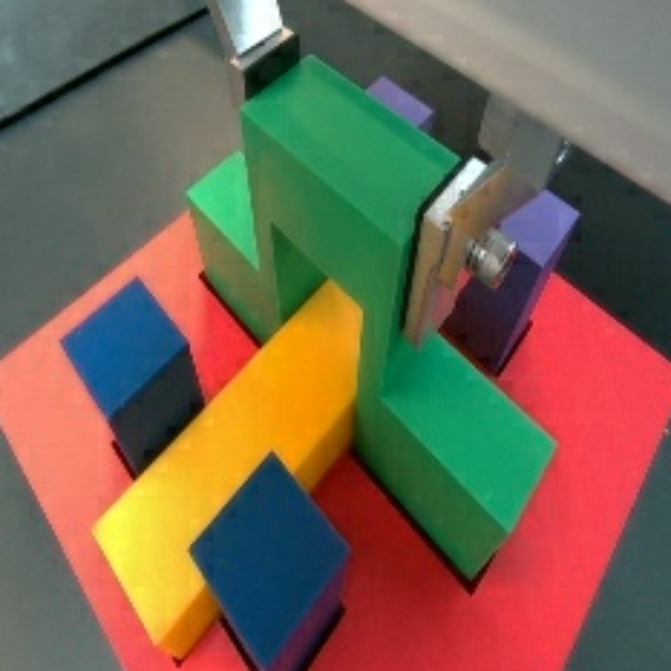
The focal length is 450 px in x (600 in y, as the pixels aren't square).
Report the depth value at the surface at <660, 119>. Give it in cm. 6.0cm
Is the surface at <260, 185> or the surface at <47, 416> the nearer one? the surface at <260, 185>
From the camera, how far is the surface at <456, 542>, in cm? 16.4cm
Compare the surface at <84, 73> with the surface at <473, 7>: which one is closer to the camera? the surface at <473, 7>
